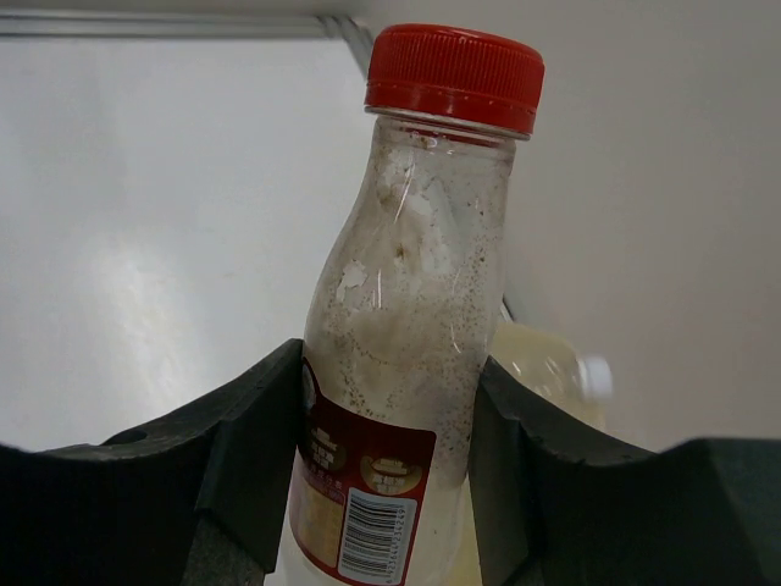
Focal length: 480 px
With 45 mm more along my pointing direction, would I still be short of the white cap? True or false?

true

Is the white cap positioned to the left or right of the gripper in this frame?

right

Please estimate the fingertips' distance from the red-capped bottle. In millimeters, please. Number only.

43

